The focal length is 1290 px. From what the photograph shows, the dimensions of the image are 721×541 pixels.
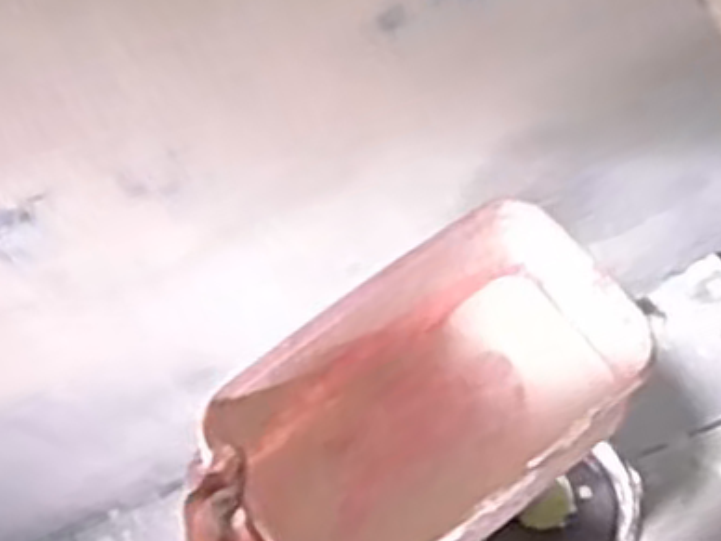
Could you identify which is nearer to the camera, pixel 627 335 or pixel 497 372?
pixel 627 335

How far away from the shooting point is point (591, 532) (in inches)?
56.70

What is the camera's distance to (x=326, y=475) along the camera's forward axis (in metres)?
0.614

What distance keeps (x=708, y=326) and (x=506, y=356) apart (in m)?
0.986

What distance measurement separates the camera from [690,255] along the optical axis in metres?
1.513

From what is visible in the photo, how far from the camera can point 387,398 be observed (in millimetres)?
619

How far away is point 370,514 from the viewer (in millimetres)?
603

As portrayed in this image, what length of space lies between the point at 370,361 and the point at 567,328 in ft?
0.316

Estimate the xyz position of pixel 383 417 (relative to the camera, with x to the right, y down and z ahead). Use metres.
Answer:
(0.011, 0.070, 0.617)

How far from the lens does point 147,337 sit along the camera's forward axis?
970 millimetres

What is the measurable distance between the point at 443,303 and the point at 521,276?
0.042m

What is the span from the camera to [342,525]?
603 millimetres

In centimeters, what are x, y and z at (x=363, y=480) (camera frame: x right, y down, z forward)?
(0.2, 9.9, 61.0)

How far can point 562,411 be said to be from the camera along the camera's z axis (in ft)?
2.006

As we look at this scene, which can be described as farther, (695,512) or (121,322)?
(695,512)

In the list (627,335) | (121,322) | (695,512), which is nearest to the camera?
(627,335)

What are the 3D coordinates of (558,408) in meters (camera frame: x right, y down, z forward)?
(0.095, 0.066, 0.612)

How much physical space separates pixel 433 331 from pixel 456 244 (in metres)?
0.058

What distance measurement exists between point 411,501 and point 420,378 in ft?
0.193

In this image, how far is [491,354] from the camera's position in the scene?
2.052ft

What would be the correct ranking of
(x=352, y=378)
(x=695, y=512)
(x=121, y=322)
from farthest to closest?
(x=695, y=512) > (x=121, y=322) > (x=352, y=378)

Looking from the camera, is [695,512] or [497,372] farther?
[695,512]

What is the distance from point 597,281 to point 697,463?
3.413ft
